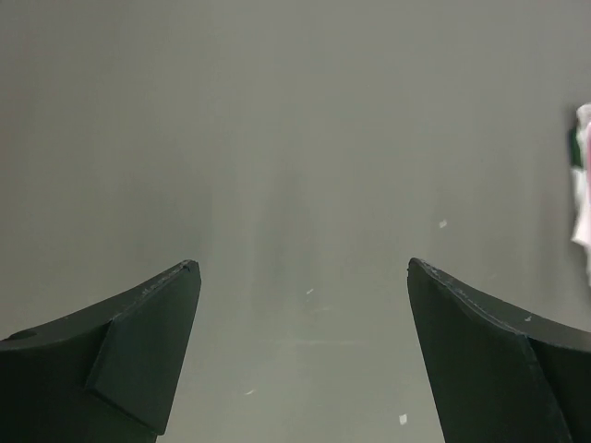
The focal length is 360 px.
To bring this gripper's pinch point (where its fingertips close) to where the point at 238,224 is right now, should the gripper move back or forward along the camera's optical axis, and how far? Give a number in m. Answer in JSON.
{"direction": "forward", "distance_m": 0.151}

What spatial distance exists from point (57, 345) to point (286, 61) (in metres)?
0.323

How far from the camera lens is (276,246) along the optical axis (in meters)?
0.307

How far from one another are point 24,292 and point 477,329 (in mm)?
286

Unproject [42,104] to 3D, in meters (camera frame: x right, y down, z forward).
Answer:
(-0.195, -0.089, 0.270)

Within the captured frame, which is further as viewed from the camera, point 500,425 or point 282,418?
point 282,418

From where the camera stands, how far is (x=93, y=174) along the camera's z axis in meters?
0.273

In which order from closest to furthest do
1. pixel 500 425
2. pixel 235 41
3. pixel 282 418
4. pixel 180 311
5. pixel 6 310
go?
pixel 500 425 → pixel 180 311 → pixel 6 310 → pixel 282 418 → pixel 235 41

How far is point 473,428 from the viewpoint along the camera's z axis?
0.092 m

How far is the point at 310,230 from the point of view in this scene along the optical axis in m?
0.318

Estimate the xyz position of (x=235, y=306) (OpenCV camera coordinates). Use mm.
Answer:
(-52, 68, 290)

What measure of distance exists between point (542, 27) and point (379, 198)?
33.8 cm

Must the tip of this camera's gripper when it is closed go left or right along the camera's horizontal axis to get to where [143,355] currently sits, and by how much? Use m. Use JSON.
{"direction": "left", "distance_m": 0.044}

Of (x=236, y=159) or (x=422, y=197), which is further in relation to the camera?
(x=422, y=197)

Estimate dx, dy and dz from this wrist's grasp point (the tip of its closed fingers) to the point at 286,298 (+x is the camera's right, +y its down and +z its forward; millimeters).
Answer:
(-12, 45, 154)

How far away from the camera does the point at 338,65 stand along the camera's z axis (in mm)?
352

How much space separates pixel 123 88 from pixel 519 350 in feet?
1.039

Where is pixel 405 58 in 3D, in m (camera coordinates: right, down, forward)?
(0.111, -0.173, 0.378)

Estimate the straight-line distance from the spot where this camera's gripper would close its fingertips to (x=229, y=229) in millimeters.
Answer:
160

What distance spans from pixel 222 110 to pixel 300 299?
0.176 m

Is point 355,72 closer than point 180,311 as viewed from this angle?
No

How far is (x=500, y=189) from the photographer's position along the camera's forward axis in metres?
0.389

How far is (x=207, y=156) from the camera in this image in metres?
0.301

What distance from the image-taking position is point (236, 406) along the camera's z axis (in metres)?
0.279

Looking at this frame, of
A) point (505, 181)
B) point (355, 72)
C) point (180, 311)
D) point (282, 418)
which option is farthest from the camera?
point (505, 181)

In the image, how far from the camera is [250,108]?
0.319 m
